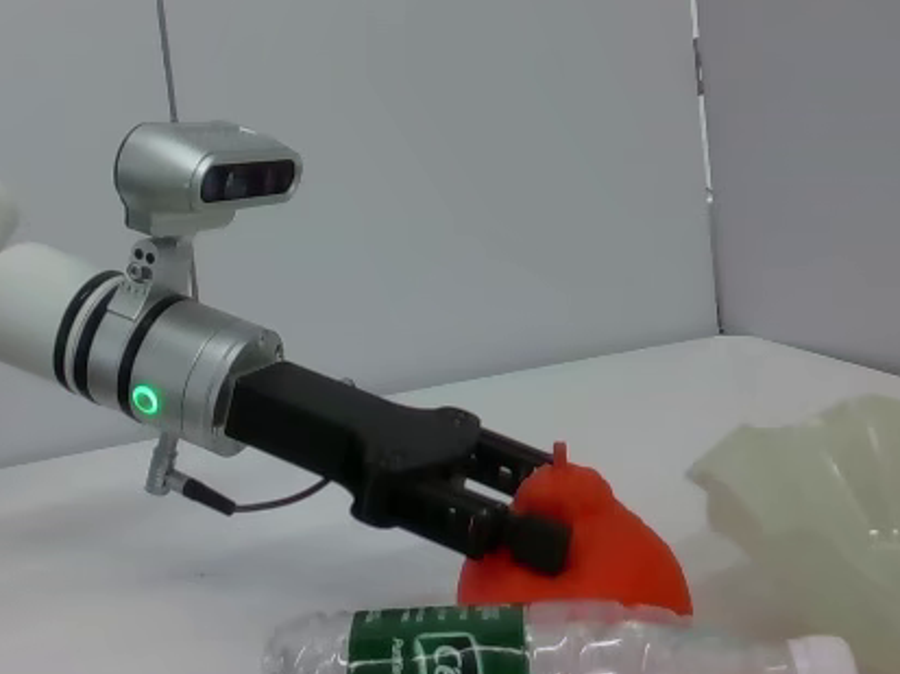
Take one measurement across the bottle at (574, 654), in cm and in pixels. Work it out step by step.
Real size ≈ 17.4 cm
Edges: (266, 654), (850, 654)
Size in pixels = 850 - 266 = 584 px
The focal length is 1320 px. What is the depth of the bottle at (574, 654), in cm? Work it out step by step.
Distance = focal length · real size / size in pixels = 1320 · 17.4 / 584 = 39.3 cm
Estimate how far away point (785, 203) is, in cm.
95.2
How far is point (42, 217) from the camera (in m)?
0.873
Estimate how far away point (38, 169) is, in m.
0.869
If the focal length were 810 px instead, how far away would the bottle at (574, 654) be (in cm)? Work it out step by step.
Distance = focal length · real size / size in pixels = 810 · 17.4 / 584 = 24.1 cm
